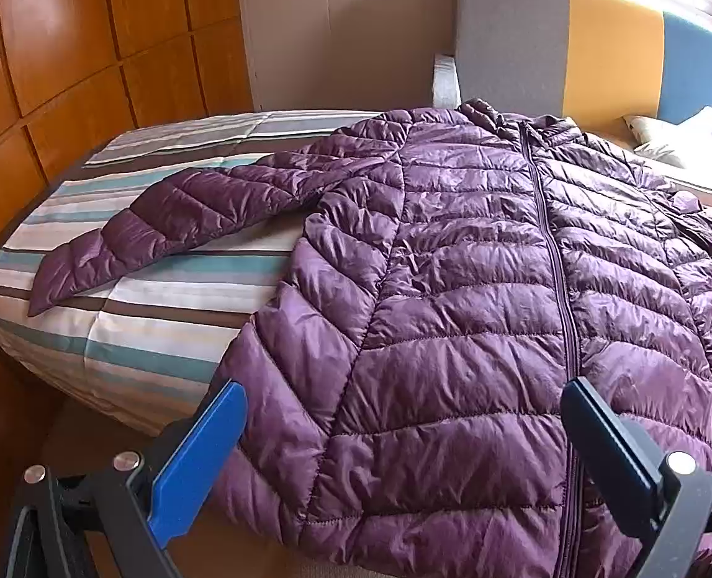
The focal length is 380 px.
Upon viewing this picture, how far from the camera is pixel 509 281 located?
9.77 inches

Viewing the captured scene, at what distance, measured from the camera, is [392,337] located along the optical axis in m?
0.232

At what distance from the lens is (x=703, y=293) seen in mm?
226

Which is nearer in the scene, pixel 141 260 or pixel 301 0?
pixel 141 260

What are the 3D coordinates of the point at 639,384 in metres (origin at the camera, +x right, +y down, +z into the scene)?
(0.159, 0.057, 0.169)

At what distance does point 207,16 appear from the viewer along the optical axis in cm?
113.6

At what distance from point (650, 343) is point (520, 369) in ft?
0.319

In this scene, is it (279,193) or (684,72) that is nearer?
(279,193)

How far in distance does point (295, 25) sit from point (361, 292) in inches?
61.20

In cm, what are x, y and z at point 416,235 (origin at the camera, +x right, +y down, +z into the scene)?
(4.8, -4.3, 30.1)

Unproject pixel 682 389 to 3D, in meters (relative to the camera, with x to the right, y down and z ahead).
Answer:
(0.196, 0.065, 0.164)

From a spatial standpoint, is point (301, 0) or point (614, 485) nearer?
point (614, 485)

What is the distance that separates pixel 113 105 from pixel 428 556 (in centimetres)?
128.5

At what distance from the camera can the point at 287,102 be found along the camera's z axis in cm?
159.2

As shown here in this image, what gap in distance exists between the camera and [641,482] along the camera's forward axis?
0.184 ft

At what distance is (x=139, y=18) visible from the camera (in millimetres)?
841

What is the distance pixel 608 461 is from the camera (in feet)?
0.230

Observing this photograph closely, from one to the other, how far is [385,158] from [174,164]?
377mm

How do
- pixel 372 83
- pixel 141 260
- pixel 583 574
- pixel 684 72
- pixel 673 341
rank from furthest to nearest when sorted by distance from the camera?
pixel 372 83 → pixel 684 72 → pixel 141 260 → pixel 673 341 → pixel 583 574

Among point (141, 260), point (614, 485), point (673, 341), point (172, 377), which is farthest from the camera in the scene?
point (141, 260)

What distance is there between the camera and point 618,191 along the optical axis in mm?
354

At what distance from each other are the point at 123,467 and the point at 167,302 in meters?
0.288

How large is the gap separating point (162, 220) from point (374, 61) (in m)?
1.328
